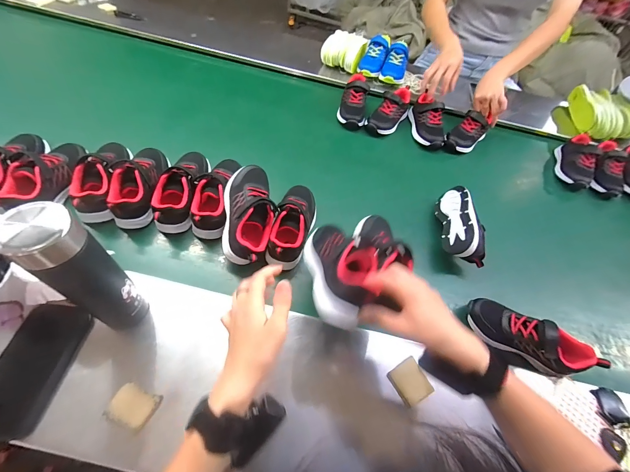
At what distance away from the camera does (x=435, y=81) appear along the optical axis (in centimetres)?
82.0

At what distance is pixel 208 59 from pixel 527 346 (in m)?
1.086

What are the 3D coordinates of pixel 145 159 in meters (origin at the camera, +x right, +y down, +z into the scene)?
(-0.346, -0.157, 0.576)

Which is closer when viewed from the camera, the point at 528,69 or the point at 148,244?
the point at 148,244

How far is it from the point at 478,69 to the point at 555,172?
45.4cm

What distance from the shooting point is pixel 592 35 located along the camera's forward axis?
5.901 feet

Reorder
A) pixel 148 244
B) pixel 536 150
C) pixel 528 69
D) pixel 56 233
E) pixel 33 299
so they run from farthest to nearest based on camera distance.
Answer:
pixel 528 69 → pixel 536 150 → pixel 148 244 → pixel 33 299 → pixel 56 233

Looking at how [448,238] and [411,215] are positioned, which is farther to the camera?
[411,215]

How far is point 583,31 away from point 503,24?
1657 mm

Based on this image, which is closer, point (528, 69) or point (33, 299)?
point (33, 299)

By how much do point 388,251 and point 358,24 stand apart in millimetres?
1925

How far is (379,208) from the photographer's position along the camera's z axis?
681 millimetres

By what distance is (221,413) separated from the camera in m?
0.270

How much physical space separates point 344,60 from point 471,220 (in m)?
0.665

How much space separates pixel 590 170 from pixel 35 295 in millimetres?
1234

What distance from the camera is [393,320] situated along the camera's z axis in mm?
345

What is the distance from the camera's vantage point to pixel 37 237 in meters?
0.261

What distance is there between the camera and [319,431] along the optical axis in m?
0.490

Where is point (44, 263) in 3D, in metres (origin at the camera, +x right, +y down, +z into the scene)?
(-0.269, 0.027, 0.280)

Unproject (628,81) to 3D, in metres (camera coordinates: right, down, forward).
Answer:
(1.017, -0.499, 0.913)

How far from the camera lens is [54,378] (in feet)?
1.261

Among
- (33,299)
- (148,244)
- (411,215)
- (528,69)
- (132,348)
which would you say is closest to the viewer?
(33,299)

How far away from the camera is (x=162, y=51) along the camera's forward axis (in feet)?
2.723
